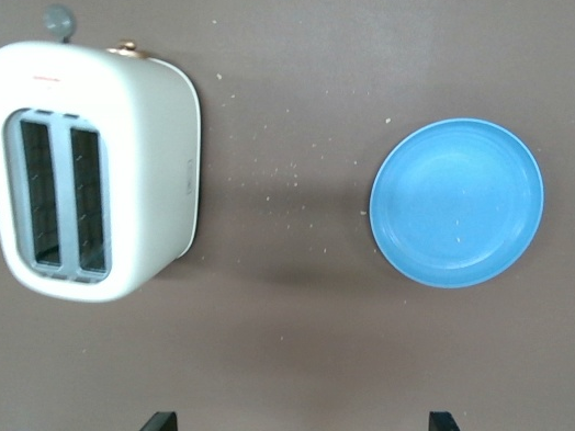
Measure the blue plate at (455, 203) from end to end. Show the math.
True size ≈ 19.8 cm
Edges: (370, 202), (542, 202)
Size in pixels = 542 - 370 = 172 px
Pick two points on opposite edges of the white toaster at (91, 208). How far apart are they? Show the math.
True size ≈ 21.7 cm
Edges: (91, 48), (91, 301)
Size in pixels = 301 - 48 = 253 px
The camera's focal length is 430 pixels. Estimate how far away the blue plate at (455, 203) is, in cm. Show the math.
Distance = focal length · true size / size in pixels = 430 · 19.8 / 172 = 49.5 cm
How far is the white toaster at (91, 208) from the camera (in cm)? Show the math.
Distance = focal length · true size / size in pixels = 430 · 21.7 / 253 = 36.9 cm
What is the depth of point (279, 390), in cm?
61.4
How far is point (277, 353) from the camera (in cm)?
59.3
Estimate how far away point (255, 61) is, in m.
0.47
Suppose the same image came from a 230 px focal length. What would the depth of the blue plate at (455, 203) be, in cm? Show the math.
Distance = focal length · true size / size in pixels = 230 · 19.8 / 172 = 26.5 cm
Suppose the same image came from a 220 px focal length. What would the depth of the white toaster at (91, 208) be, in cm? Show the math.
Distance = focal length · true size / size in pixels = 220 · 21.7 / 253 = 18.9 cm
